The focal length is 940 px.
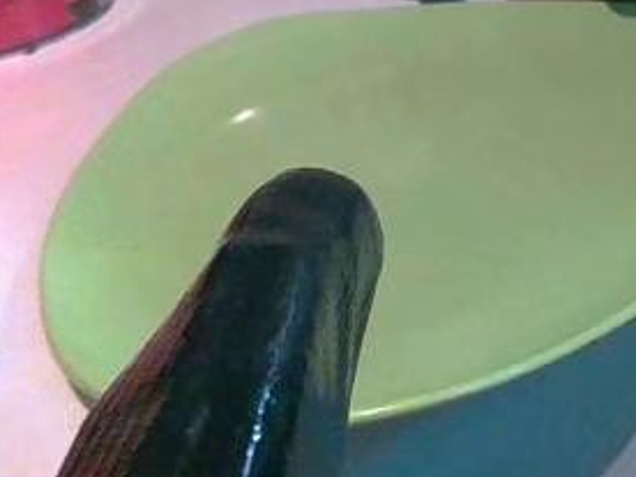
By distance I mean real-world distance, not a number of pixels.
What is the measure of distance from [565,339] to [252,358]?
0.431 feet

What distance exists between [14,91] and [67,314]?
0.721ft

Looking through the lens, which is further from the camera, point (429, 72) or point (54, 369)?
point (429, 72)

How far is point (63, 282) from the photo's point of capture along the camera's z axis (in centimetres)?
27.2

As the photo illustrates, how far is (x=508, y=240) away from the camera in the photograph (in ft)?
0.82

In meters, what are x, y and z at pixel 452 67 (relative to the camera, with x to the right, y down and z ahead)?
(0.050, -0.064, 0.343)

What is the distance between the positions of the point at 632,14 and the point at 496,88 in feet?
0.19

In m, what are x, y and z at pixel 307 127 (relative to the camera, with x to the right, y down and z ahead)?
(-0.003, -0.040, 0.336)

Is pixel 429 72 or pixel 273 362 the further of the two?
pixel 429 72

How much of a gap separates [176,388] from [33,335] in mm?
220

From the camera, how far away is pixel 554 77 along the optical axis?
31.5 centimetres

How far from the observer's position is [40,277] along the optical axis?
0.916 feet

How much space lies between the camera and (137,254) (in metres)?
0.28

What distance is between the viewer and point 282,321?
0.07m

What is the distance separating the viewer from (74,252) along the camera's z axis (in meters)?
0.28

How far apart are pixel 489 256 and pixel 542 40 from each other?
0.12 meters

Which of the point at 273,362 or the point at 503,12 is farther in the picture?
the point at 503,12

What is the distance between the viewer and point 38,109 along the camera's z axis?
421 mm

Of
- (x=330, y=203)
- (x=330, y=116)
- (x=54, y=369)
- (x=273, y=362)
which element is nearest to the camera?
(x=273, y=362)

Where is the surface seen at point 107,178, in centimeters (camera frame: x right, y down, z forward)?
(-6.8, -2.0, 31.6)

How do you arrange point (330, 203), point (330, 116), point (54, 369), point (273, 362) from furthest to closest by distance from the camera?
point (330, 116) > point (54, 369) > point (330, 203) > point (273, 362)

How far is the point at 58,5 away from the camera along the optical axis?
48.7 centimetres

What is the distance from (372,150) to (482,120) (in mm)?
39
